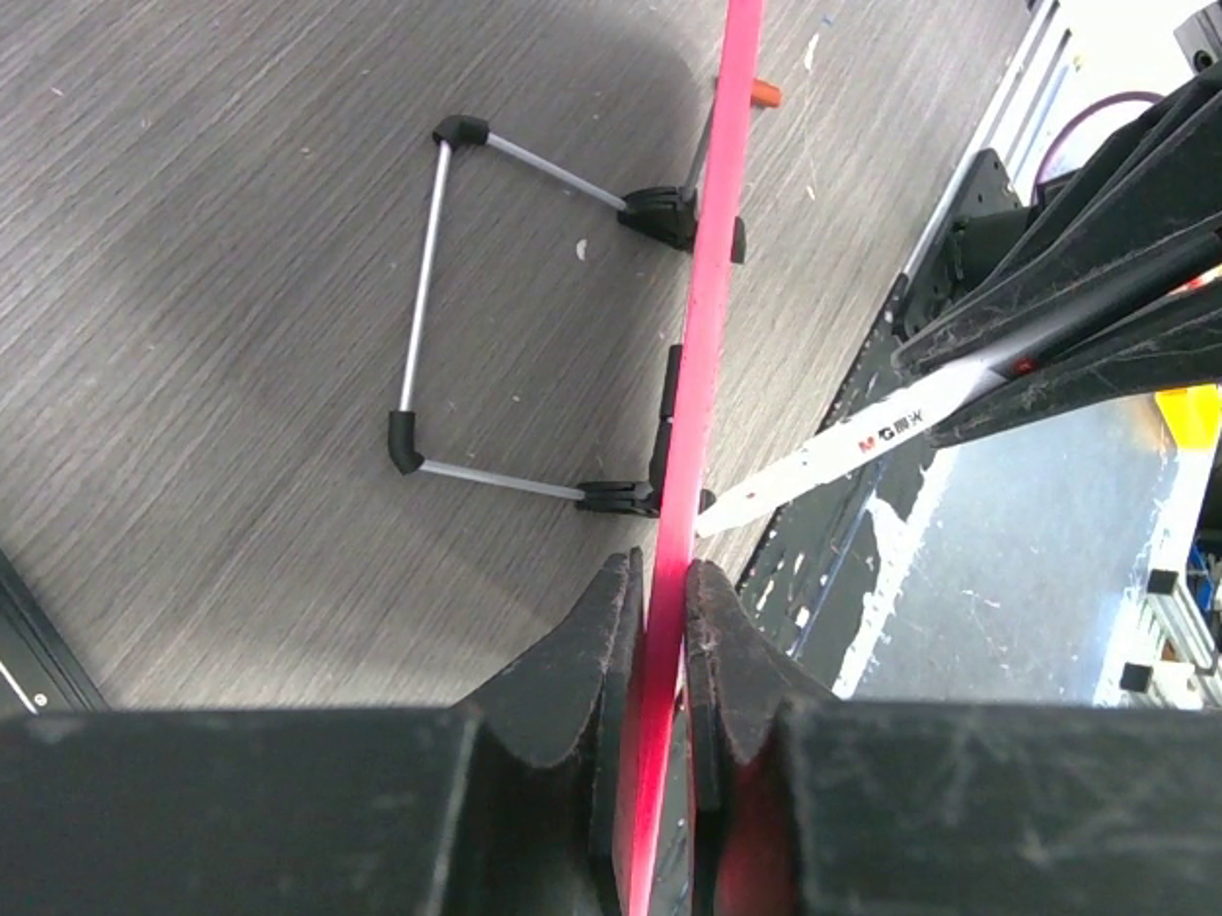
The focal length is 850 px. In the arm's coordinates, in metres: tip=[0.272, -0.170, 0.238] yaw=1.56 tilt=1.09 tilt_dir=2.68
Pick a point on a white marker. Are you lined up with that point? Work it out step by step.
White marker: pixel (928, 400)
Going straight down, the gripper lands at: (287, 543)
Offset right in the picture ≈ 0.056 m
Offset up in the picture ≈ 0.035 m
Picture right, in the arm's axes = (cos(yaw), sin(yaw)) = (cos(1.56), sin(1.56)) = (0.011, 1.000)
Picture up, in the arm's axes = (-sin(yaw), cos(yaw)) = (-1.000, 0.011)
Move = offset right × picture right + offset up × picture up = 0.056 × (0.011, 1.000) + 0.035 × (-1.000, 0.011) = (-0.034, 0.056) m
New position = tip + move = (0.272, -0.170) + (-0.034, 0.056) = (0.238, -0.114) m
Distance to move = √((-0.034)² + 0.056²) = 0.066 m
Lined up (within 0.02 m)? 0.066 ≥ 0.02, so no
